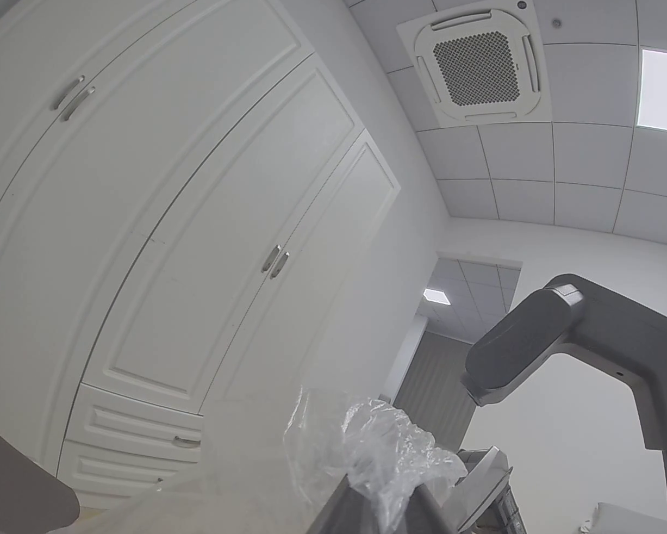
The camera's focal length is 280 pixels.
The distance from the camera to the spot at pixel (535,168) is 199 cm.
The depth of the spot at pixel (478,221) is 293 cm.
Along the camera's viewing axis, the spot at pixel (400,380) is 631 cm out.
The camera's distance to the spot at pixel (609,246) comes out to 186 cm.
